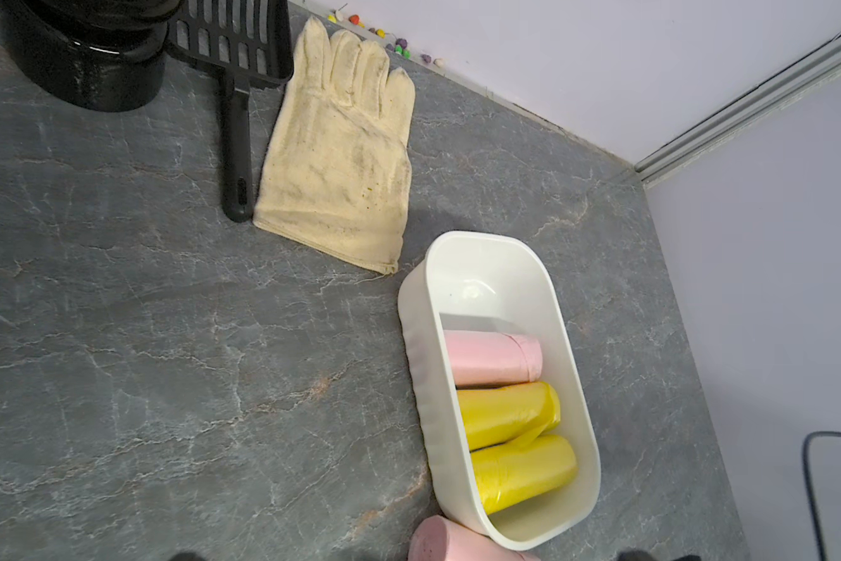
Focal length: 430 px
Operator: check: width of the stained beige cloth located at <336, 166> < 2in? True or false?
Robot: False
Operator: How far does the plain white plastic storage box located at <480, 284> sit from the stained beige cloth located at <336, 166>?
Robot: 7.3in
Operator: Can you tell me whether the plain white plastic storage box located at <480, 284> or the stained beige cloth located at <336, 166> is closer to the camera?
Robot: The stained beige cloth
